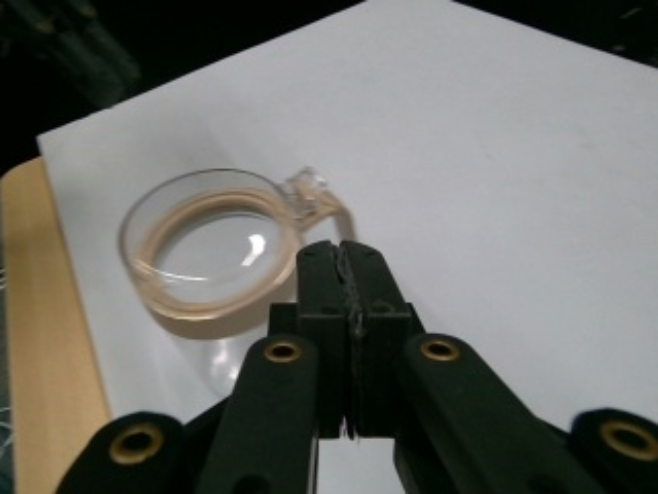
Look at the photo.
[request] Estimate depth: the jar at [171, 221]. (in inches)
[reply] The jar at [171, 221] sits about 8.5 in away.
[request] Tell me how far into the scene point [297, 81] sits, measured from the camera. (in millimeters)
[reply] Depth: 475 mm.
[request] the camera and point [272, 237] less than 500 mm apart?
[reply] yes
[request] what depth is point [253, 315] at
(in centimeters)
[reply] About 18.3 cm.
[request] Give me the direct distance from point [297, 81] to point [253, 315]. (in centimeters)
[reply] Close to 35.7 cm.
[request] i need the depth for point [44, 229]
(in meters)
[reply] It's about 0.377 m away.
